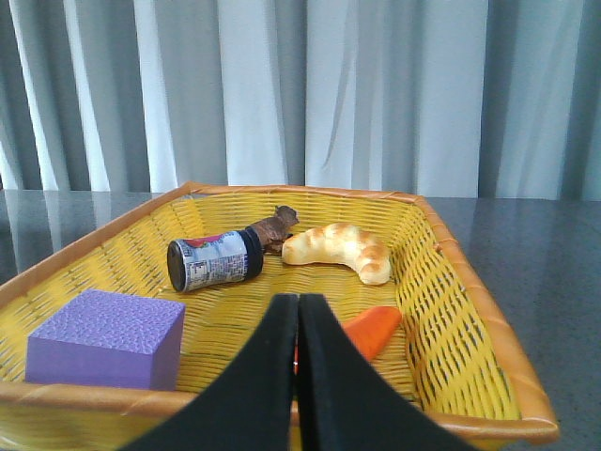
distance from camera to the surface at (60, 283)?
It's 31.2 cm away.
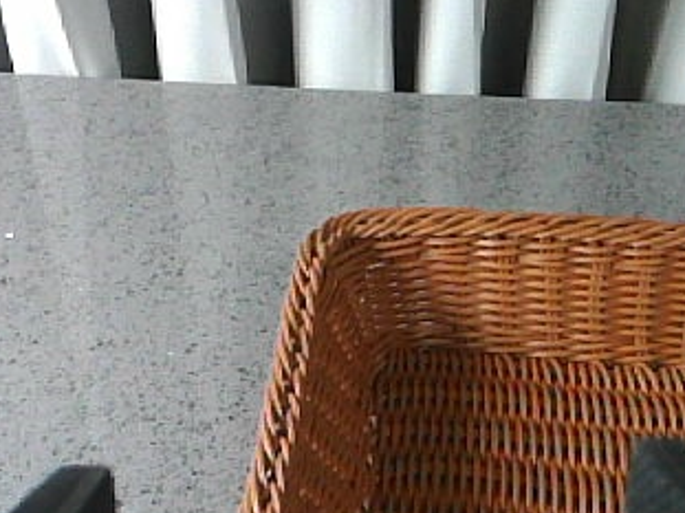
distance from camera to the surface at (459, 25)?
It's 67.0 cm away.
